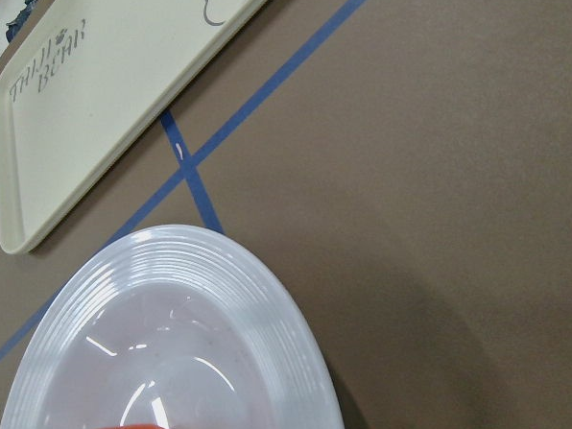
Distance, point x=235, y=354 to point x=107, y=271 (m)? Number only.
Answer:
0.080
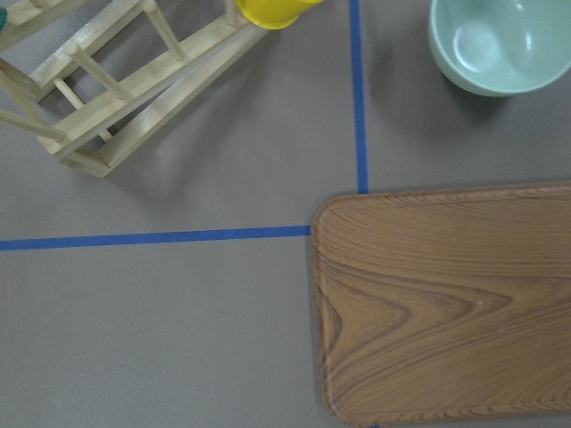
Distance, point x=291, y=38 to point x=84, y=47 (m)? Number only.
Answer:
0.205
